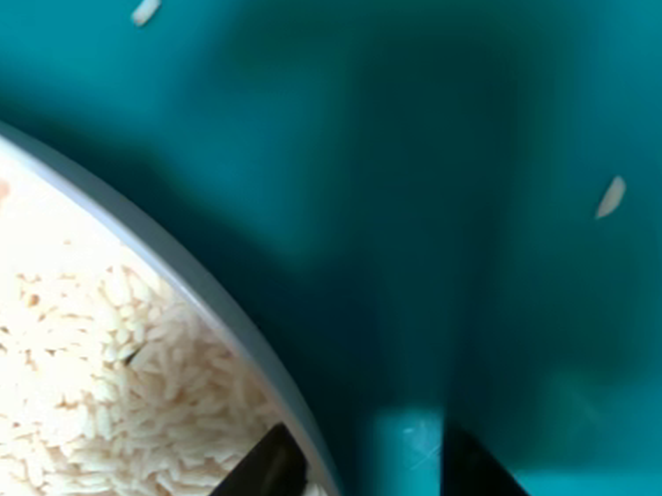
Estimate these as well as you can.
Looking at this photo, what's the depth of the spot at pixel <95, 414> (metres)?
Roughly 0.088 m.
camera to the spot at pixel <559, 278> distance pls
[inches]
Roughly 3.1 in.
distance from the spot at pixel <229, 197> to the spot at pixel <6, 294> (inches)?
Roughly 1.4 in.
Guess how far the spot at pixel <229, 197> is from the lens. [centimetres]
Roughly 8.7 cm.
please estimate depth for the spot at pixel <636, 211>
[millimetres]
Roughly 75 mm.
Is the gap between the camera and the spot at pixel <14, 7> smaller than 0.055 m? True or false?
False.
